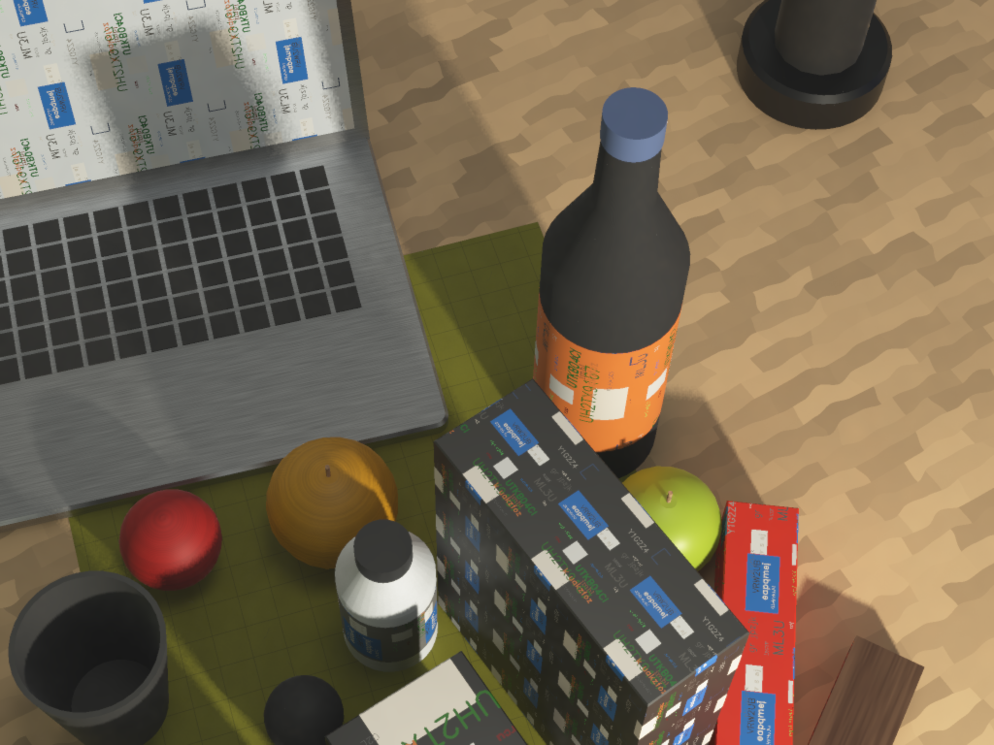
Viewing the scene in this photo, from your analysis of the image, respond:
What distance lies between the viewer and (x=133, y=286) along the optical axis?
1.10 metres

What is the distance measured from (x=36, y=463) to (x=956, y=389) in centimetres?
55.3

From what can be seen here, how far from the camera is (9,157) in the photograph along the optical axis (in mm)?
1102

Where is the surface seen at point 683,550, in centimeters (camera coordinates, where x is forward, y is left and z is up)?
(97.5, -10.2, -9.8)

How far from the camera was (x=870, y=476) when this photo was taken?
3.464 feet

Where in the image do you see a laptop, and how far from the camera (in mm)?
[191, 251], 1113 mm

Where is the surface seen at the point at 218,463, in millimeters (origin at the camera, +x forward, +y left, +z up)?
(1039, 162, -53)

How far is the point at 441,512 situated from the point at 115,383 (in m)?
0.27

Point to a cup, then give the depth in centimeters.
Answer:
(94, 658), 97.7 centimeters

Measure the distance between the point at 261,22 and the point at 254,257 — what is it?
0.473 ft

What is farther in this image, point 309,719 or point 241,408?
point 241,408

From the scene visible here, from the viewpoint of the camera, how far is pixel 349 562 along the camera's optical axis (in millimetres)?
924

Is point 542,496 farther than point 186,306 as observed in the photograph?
No

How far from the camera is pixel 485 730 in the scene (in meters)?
0.88

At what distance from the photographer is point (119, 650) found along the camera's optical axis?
3.209 ft

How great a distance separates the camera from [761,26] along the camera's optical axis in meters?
1.18

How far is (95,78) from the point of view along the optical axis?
3.548ft

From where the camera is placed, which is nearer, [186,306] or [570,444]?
[570,444]

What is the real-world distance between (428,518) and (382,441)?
2.14 inches
